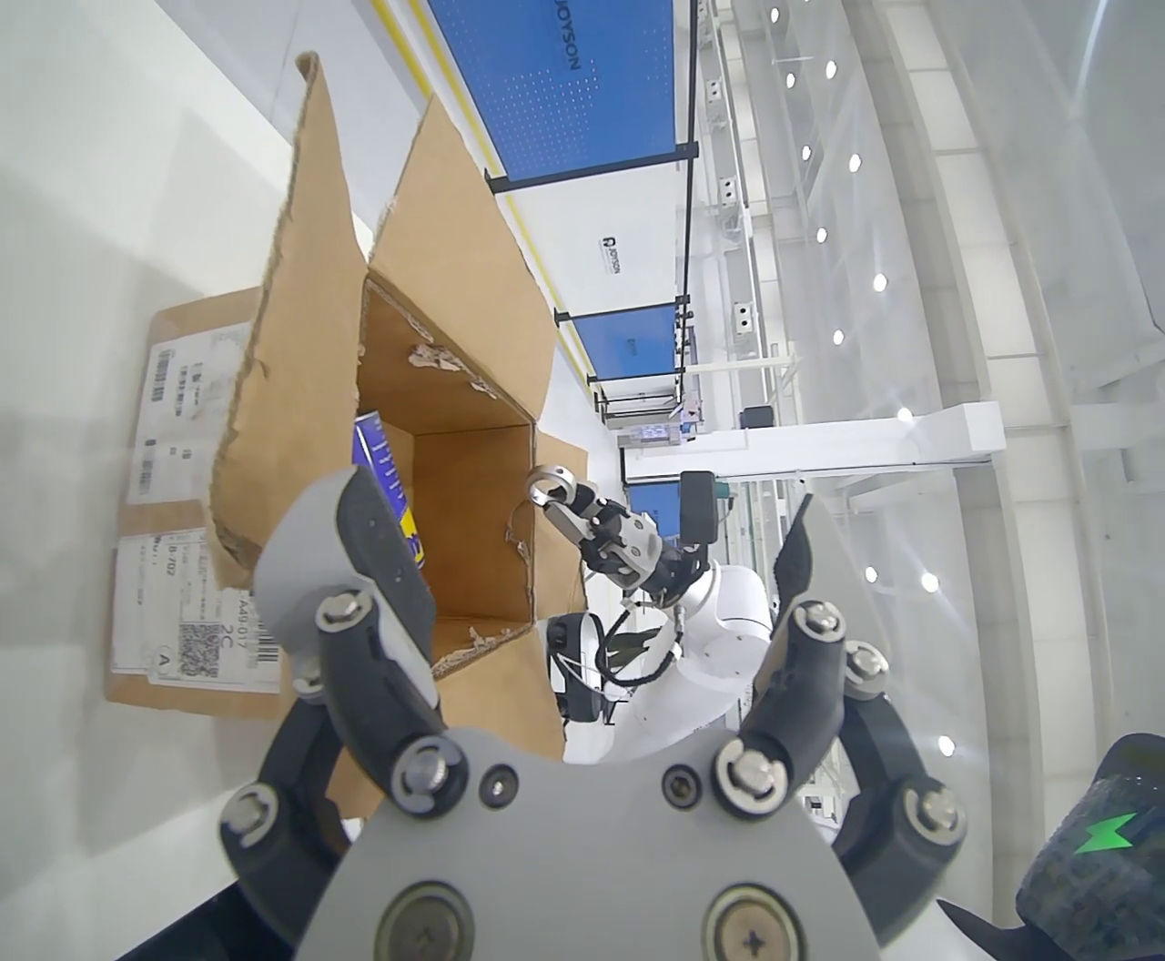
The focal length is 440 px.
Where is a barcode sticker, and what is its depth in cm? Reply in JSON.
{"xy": [179, 632], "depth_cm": 21.1}
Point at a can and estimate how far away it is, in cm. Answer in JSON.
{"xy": [369, 445], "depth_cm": 36.9}
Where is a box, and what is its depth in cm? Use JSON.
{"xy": [439, 335], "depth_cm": 30.2}
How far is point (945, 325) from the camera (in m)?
4.568
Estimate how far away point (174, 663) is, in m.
0.207
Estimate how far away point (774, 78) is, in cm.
616.1
